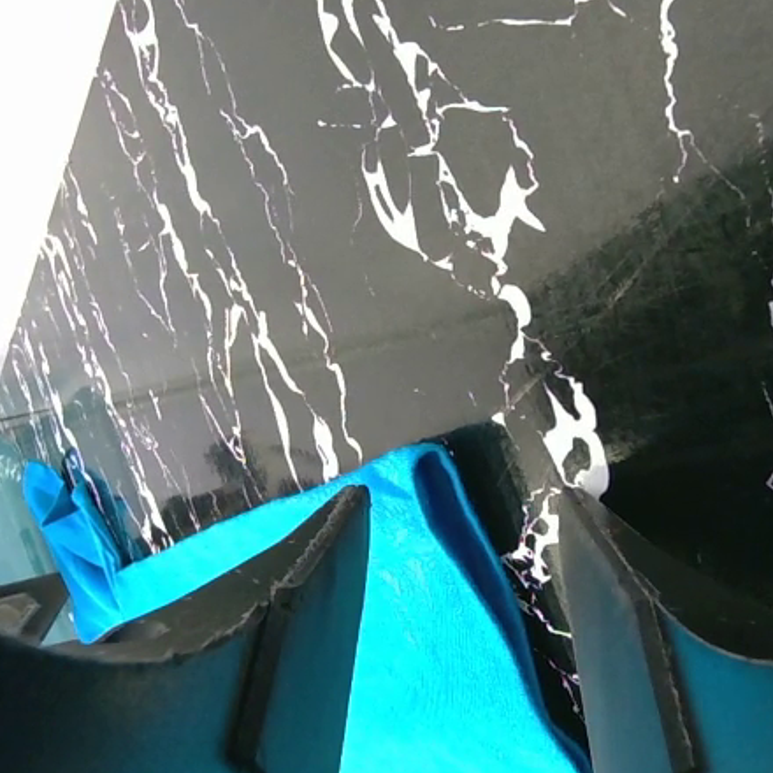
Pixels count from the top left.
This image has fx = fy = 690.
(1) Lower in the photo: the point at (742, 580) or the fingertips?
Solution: the point at (742, 580)
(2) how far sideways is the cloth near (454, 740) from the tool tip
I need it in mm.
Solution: 3 mm to the left
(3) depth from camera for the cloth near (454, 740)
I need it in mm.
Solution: roughly 208 mm
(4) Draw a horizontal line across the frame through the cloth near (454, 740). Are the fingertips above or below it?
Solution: above
